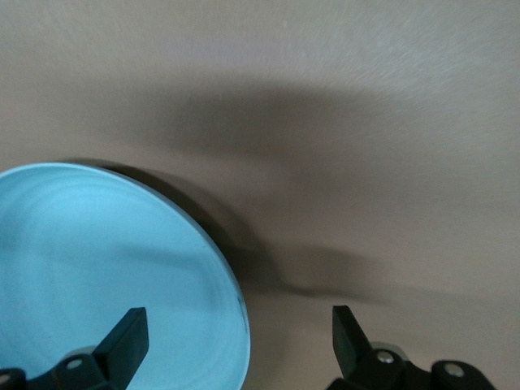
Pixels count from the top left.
(1) Wrist camera view: which way, up or down, to aim the gripper at the blue plate at 96,247?
Solution: up
(2) Relative to the gripper, is the blue plate at 96,247 on the left?
Solution: Yes
(3) What's the distance from my viewpoint to the blue plate at 96,247, in cm? Number only.
Solution: 20.2
